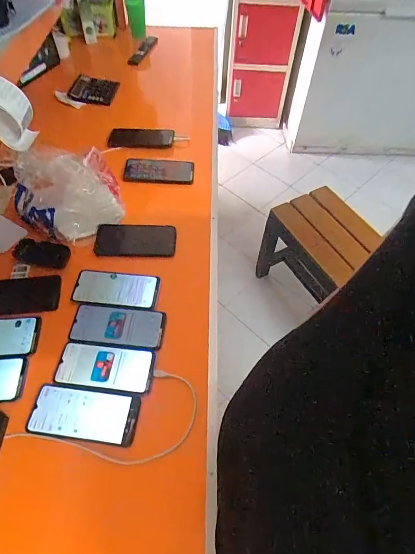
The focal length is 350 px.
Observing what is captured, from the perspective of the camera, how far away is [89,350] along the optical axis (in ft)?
2.016

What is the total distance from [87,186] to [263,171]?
171.2 centimetres

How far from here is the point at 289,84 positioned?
8.174ft

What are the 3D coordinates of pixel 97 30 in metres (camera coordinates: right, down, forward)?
(-0.441, -0.987, 1.418)

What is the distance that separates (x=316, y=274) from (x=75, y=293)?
1.153 m

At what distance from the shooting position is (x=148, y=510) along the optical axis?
58.8 centimetres

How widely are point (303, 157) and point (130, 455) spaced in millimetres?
2410

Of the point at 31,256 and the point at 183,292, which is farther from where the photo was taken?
the point at 183,292

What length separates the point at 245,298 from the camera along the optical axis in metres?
1.739

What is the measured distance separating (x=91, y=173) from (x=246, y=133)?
2.088 metres

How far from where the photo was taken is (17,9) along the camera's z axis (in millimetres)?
702

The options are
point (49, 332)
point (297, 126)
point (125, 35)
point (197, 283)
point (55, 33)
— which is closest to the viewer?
point (49, 332)

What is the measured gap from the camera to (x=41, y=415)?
55.5 cm

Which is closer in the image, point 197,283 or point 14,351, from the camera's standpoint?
point 14,351

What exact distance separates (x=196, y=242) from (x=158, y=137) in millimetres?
331

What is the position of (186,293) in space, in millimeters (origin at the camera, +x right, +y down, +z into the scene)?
(-65, 50, 1088)

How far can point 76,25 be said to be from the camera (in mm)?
1325

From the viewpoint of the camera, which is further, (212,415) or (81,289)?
(81,289)

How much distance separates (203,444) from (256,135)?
7.962 feet

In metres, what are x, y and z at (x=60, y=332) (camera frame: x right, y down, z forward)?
(-0.265, 0.100, 0.637)

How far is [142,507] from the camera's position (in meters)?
0.586

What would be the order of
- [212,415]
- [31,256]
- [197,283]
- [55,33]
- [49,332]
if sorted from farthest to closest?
[55,33] > [197,283] > [31,256] > [49,332] > [212,415]

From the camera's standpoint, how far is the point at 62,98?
1072 mm
